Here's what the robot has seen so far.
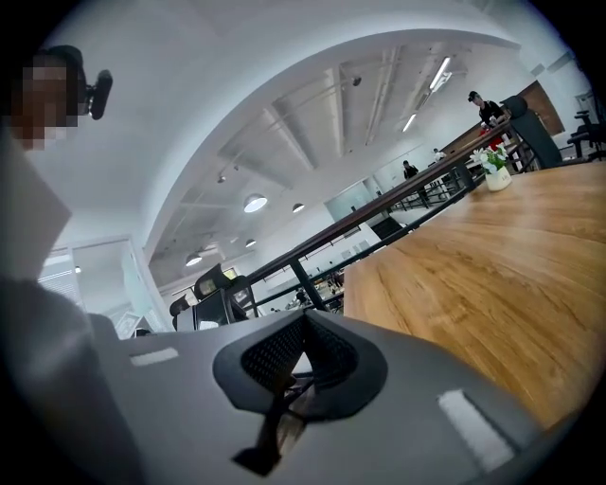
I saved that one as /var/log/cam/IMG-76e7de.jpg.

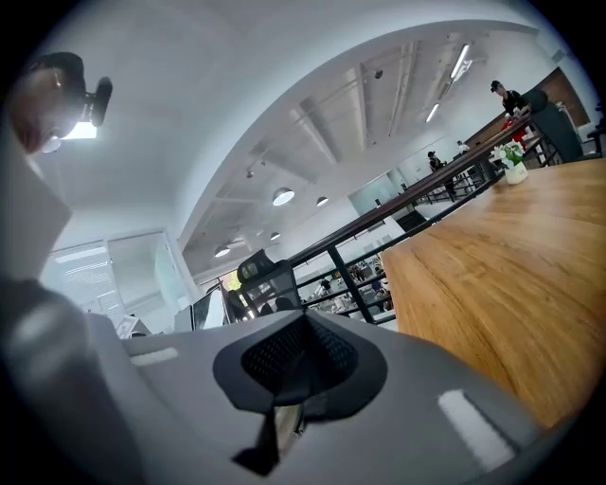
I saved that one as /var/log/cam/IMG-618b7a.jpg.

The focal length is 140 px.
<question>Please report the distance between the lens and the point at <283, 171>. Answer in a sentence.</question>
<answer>The point at <283, 171> has a depth from the camera of 4.43 metres.</answer>
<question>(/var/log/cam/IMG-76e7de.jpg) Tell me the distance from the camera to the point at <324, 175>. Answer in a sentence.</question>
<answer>Relative to the camera, the point at <324, 175> sits at a depth of 6.11 metres.</answer>
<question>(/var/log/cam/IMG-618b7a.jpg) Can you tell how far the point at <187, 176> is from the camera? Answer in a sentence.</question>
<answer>The point at <187, 176> is at a depth of 1.53 metres.</answer>
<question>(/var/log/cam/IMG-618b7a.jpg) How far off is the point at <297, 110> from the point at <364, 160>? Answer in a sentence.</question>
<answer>The straight-line distance between the point at <364, 160> and the point at <297, 110> is 4.09 metres.</answer>
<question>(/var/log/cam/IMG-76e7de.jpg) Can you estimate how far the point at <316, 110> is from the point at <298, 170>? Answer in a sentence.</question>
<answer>The distance from the point at <298, 170> to the point at <316, 110> is 2.60 metres.</answer>
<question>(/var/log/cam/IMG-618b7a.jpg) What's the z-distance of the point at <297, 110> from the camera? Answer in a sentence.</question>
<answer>Seen from the camera, the point at <297, 110> lies at a depth of 2.55 metres.</answer>
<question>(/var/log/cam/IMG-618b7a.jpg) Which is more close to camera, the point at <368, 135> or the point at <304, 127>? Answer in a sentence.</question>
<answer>Of the point at <304, 127> and the point at <368, 135>, the one nearer the lens is the point at <304, 127>.</answer>
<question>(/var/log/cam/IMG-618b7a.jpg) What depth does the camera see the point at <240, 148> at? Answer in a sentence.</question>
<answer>Seen from the camera, the point at <240, 148> lies at a depth of 1.16 metres.</answer>
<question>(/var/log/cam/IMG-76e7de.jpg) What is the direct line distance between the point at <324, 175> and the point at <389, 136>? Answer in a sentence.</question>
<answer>The Euclidean distance from the point at <324, 175> to the point at <389, 136> measures 3.54 metres.</answer>
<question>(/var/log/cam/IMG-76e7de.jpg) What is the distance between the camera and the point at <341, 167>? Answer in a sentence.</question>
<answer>The distance between the lens and the point at <341, 167> is 5.91 metres.</answer>
